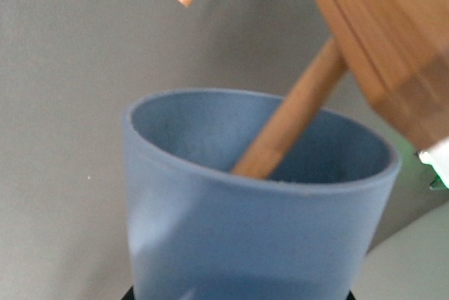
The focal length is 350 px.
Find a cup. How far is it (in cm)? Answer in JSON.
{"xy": [255, 262], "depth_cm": 7.8}
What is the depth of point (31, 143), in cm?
50.6
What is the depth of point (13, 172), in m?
0.546
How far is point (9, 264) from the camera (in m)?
0.755
